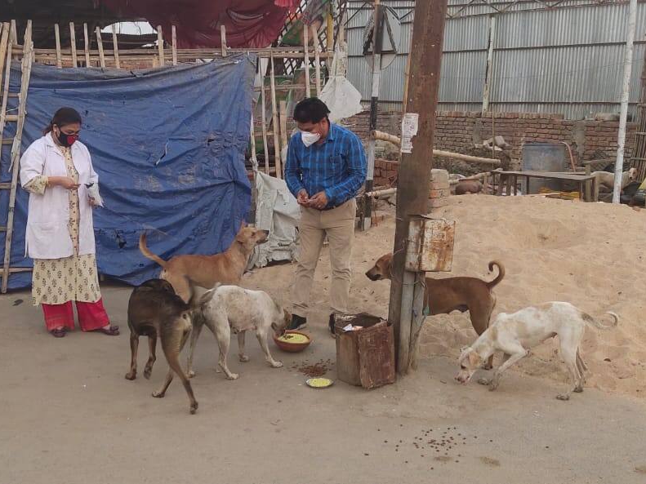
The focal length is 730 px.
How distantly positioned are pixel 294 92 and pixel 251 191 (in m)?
1.24

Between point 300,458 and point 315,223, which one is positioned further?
point 315,223

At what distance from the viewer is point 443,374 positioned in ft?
16.0

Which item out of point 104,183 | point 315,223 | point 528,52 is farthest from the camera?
point 528,52

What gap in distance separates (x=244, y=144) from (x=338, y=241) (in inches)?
99.3

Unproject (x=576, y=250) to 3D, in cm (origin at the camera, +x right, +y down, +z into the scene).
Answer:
(243, 8, 734)

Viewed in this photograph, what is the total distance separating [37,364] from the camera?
4.83 metres

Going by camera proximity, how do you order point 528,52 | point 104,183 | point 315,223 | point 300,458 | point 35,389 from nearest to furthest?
point 300,458, point 35,389, point 315,223, point 104,183, point 528,52

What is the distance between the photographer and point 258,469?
3.42 metres

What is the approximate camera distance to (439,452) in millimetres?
3693

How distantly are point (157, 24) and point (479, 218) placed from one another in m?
6.42

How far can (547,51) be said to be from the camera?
1642 centimetres

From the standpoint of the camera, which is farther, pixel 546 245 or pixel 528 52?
pixel 528 52

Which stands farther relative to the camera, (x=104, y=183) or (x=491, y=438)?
(x=104, y=183)

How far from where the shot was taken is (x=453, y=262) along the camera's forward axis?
23.0 feet

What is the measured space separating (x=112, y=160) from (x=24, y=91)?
1022 millimetres

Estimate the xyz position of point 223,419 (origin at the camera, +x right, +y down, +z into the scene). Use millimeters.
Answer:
(-555, 991, 4022)

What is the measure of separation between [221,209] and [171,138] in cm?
90

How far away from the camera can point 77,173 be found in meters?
5.40

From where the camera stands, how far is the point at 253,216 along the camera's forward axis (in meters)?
7.84

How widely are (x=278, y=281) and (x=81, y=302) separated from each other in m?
2.24

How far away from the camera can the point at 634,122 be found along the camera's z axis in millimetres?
14416

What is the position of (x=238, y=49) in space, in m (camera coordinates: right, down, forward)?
(-0.88, -2.00, 7.53)
